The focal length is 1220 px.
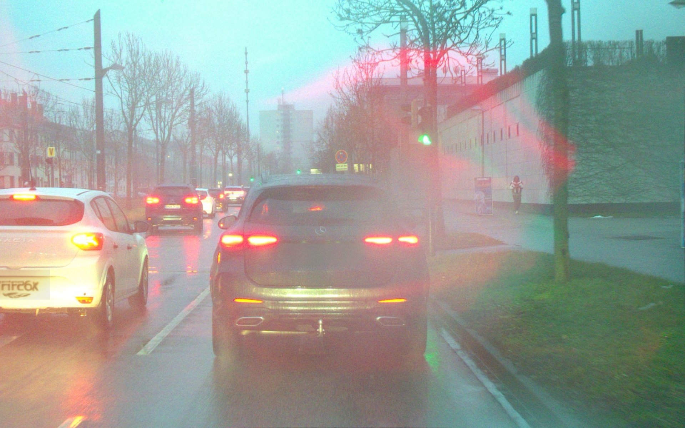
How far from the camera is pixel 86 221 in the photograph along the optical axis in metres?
12.0

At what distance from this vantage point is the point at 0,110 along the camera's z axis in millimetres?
51110

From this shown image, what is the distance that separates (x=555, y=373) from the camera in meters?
9.11

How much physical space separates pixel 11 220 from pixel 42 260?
0.48 meters

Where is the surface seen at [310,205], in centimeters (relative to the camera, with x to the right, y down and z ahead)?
(-23, -3, 958)

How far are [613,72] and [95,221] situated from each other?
127 ft

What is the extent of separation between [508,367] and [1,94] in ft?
147

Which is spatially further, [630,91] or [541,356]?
[630,91]

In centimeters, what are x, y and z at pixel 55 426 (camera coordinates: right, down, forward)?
(-273, 207, 1172)

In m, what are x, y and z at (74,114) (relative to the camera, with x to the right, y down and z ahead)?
(-11.26, -4.01, 51.82)

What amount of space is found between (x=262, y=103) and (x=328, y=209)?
983 mm

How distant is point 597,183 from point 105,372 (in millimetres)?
38517

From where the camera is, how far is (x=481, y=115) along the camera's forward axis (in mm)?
9521

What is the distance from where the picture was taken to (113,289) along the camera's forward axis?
470 inches

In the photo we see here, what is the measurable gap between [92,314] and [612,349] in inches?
196

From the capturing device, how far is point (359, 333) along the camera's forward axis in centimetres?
957

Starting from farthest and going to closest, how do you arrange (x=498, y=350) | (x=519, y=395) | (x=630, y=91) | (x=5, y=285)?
(x=630, y=91) > (x=5, y=285) > (x=498, y=350) > (x=519, y=395)

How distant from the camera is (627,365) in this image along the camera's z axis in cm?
907

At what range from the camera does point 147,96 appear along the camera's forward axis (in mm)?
57766

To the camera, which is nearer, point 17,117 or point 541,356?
point 541,356

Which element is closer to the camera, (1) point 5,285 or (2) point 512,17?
(1) point 5,285

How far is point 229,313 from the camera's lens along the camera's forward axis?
9487mm

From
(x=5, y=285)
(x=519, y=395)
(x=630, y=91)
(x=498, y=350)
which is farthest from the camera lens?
(x=630, y=91)
